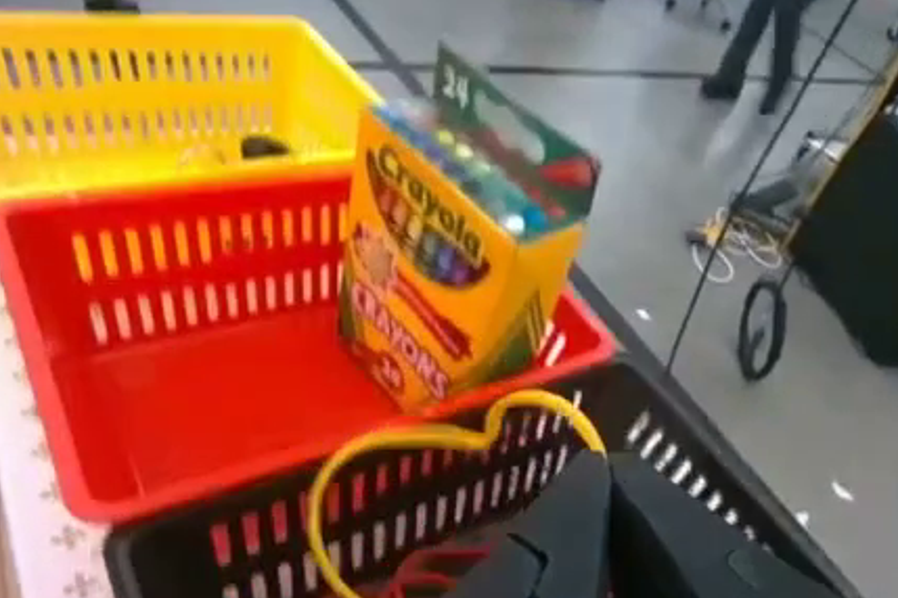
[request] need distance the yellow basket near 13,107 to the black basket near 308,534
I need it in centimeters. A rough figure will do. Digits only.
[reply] 23
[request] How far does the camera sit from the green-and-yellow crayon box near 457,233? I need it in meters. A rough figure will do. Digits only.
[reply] 0.19
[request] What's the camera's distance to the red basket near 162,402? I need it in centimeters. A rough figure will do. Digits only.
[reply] 22
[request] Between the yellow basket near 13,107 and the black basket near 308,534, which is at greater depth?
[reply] yellow basket
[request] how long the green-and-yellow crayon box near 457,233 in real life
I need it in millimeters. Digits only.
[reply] 110
